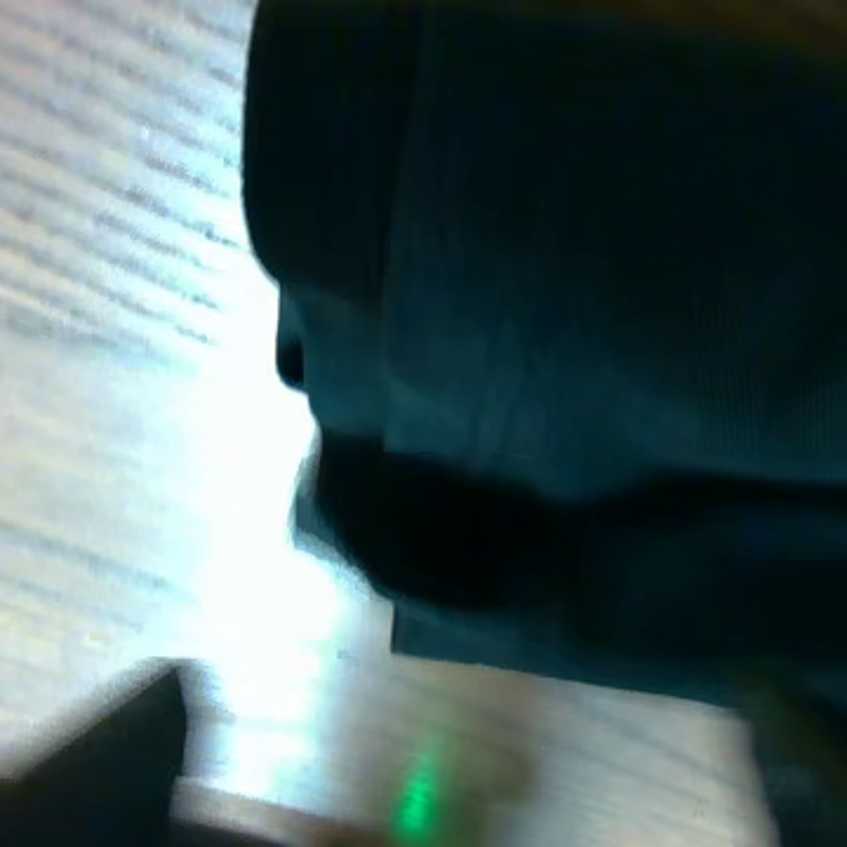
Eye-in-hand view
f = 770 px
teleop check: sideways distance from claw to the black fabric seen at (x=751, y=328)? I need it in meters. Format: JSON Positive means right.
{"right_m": 0.043}

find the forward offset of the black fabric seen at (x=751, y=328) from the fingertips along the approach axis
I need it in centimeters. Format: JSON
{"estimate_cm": 3.9}

